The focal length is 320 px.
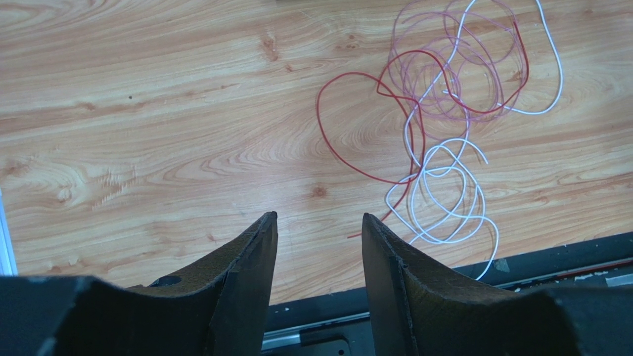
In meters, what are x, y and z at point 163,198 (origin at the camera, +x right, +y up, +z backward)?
(-0.175, -0.019, -0.357)

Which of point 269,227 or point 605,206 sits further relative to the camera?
point 605,206

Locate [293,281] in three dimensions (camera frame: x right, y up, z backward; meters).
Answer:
(-0.031, -0.114, -0.363)

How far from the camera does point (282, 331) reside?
369mm

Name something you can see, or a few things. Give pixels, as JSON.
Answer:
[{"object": "red cable", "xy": [319, 113]}]

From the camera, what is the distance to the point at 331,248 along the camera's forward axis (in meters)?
0.363

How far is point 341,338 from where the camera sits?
0.362 meters

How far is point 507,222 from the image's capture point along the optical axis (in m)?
0.369

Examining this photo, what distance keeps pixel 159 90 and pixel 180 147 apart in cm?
6.7

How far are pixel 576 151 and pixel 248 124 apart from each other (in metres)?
0.379

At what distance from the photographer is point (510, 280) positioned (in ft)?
1.253

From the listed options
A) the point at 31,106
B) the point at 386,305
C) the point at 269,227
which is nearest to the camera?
the point at 386,305

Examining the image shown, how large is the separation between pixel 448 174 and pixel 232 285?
33.7 centimetres

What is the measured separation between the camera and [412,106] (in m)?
0.363

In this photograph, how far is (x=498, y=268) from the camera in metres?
0.380

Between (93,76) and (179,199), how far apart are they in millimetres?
166

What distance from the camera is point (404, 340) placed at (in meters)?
0.074

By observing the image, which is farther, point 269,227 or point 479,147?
point 479,147
